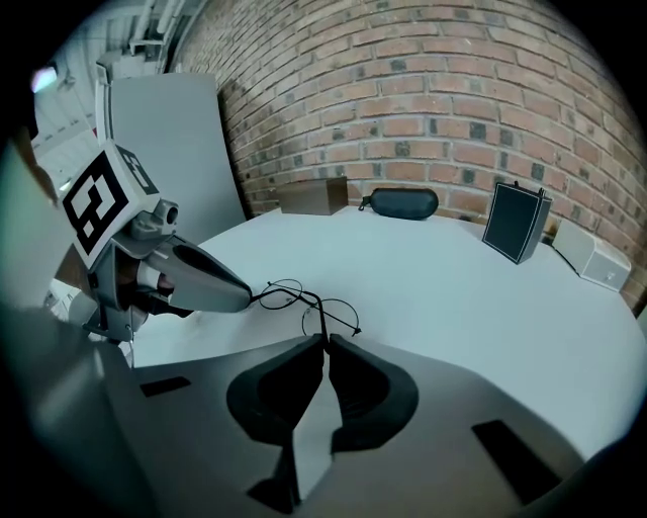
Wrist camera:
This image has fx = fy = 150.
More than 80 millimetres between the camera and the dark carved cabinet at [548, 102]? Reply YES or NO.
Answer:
This photo doesn't show any dark carved cabinet.
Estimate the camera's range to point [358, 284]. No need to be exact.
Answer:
191 millimetres.
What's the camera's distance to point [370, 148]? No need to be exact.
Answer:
368 millimetres.
